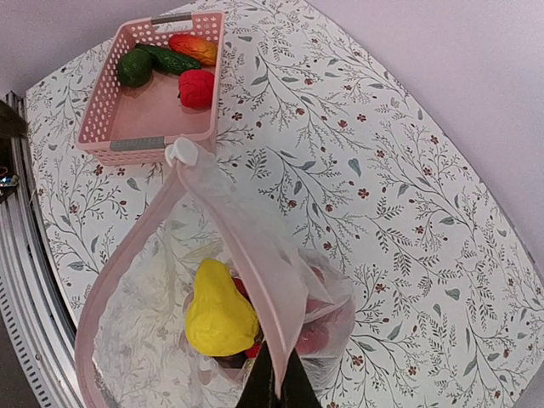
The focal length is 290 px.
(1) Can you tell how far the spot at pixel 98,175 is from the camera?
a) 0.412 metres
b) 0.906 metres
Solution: a) 0.412 metres
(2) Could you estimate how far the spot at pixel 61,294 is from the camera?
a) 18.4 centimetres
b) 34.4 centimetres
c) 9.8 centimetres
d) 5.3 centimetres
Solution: b) 34.4 centimetres
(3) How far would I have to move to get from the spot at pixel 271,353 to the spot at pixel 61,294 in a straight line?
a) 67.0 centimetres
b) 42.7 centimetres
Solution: b) 42.7 centimetres
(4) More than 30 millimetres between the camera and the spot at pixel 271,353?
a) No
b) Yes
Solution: b) Yes
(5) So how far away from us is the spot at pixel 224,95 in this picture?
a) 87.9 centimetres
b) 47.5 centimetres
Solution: b) 47.5 centimetres
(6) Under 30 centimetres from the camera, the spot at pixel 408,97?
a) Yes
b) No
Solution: b) No
